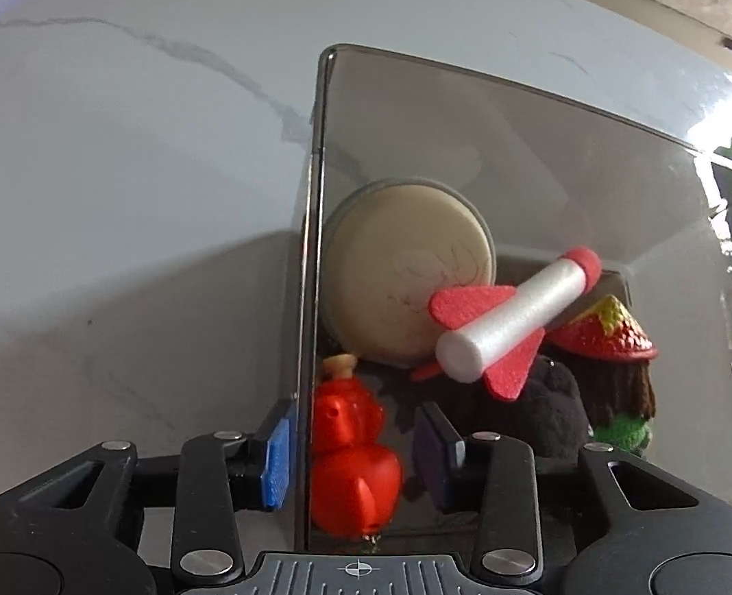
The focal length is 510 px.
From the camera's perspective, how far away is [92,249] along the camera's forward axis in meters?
0.285

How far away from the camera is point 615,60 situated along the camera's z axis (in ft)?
1.628

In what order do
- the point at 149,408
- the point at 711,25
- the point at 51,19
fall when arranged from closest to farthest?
the point at 149,408
the point at 51,19
the point at 711,25

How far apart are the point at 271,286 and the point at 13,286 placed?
0.167 meters

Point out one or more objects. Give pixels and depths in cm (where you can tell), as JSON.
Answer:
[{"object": "round beige disc", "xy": [404, 277]}, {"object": "white marble table", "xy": [82, 181], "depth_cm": 29.7}, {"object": "smoky clear bin", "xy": [493, 147]}, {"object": "black plush", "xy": [548, 407]}, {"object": "red-and-yellow hat", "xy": [606, 328]}, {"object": "foam rocket", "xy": [521, 318]}]

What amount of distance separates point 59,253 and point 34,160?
7.9 cm

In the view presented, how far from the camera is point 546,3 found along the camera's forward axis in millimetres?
497

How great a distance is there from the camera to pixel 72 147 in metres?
0.302

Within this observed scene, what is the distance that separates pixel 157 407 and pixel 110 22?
0.313 meters

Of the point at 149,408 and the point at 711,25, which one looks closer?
the point at 149,408

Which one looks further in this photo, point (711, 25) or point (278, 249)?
point (711, 25)

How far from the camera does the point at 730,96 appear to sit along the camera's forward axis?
1.885 feet

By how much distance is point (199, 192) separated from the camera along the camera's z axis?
12.42 inches

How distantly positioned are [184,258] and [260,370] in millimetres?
84

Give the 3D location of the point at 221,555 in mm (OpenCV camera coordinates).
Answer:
(-20, 36, 62)

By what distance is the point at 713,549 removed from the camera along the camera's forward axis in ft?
0.181

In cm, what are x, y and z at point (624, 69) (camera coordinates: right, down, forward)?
(30.0, -26.2, 49.6)

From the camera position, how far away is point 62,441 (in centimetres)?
24.7
